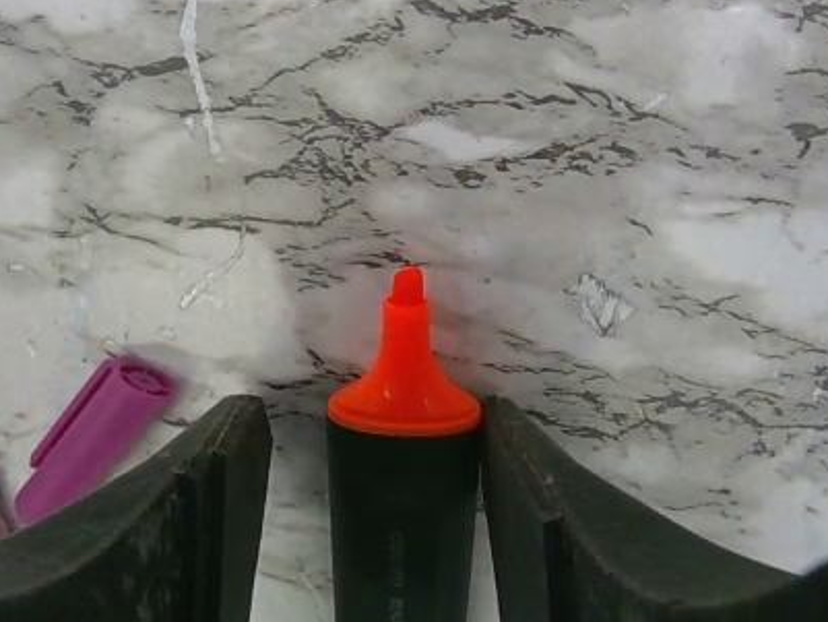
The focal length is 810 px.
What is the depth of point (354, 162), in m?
0.140
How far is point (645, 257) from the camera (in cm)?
14.0
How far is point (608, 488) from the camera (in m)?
0.098
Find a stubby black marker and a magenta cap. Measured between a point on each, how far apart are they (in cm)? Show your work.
Stubby black marker: pixel (401, 430), depth ≈ 13.8 cm
Magenta cap: pixel (126, 395), depth ≈ 14.8 cm
Difference in the image plane ≈ 5.1 cm
Depth difference = 14.8 - 13.8 = 1.0 cm
Straight-line distance = sqrt(difference in the image plane^2 + depth difference^2) = sqrt(5.1^2 + 1.0^2) = 5.2 cm
